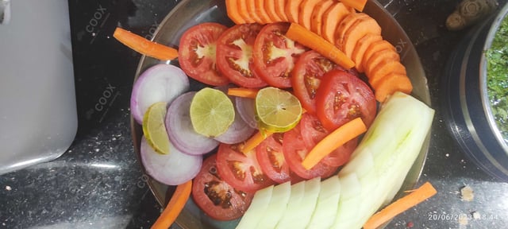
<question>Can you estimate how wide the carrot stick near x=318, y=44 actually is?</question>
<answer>0.014 meters.</answer>
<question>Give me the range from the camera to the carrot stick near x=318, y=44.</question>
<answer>0.646 meters.</answer>
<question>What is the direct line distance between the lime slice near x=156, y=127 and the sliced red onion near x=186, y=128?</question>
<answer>0.028 meters.</answer>
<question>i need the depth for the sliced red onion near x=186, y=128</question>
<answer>0.649 meters.</answer>
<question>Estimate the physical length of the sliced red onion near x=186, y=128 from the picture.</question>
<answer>0.056 meters.</answer>
